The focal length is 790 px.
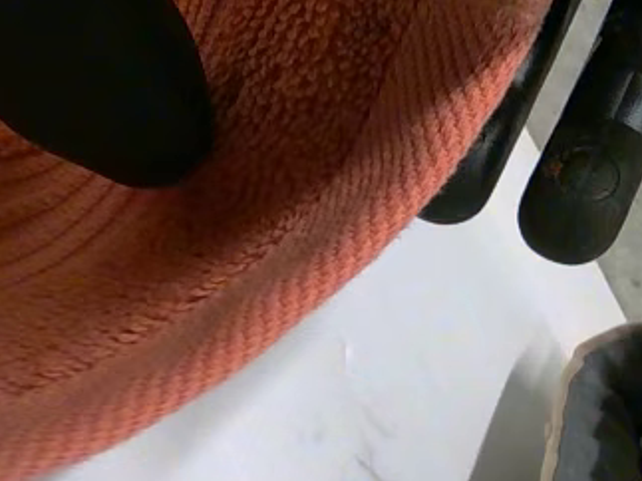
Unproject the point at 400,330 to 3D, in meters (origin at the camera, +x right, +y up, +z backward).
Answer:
(0.030, -0.034, -0.292)

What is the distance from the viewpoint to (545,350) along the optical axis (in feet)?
1.34

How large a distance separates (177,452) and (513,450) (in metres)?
0.19

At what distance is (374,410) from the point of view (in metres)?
0.26

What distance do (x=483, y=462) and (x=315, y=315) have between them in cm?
10.2

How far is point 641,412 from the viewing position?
12.03 inches

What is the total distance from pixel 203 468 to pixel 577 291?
37.3 cm

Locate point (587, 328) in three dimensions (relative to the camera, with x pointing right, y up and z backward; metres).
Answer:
(0.167, -0.055, -0.488)

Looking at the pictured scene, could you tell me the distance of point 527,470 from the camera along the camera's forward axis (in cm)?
33.1

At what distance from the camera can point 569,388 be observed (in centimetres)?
29.6

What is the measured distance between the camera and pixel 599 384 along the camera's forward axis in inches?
12.04

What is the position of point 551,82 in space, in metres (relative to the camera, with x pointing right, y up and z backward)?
(0.166, 0.113, -0.560)

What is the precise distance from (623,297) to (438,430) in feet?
1.16

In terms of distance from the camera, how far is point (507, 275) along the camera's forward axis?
1.348ft

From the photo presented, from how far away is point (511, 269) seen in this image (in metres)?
0.42

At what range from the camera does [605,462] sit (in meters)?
0.27
